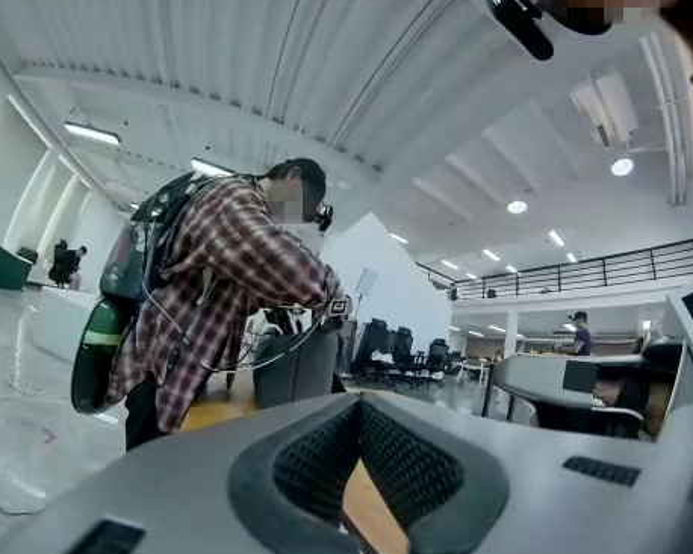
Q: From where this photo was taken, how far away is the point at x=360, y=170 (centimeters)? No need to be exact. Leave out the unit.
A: 246
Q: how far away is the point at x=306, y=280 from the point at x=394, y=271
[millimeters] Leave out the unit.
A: 4187
